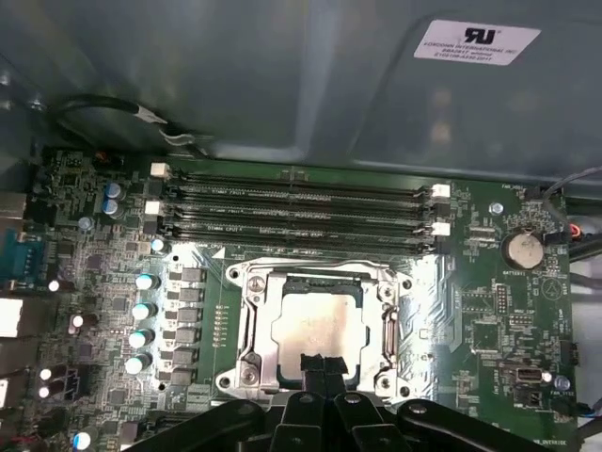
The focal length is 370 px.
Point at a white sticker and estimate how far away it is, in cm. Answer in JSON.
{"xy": [452, 41], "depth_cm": 10.8}
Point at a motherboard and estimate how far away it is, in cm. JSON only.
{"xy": [172, 282], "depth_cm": 20.0}
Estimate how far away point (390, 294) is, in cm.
20.2
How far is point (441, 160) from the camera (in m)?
0.201
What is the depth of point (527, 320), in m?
0.209
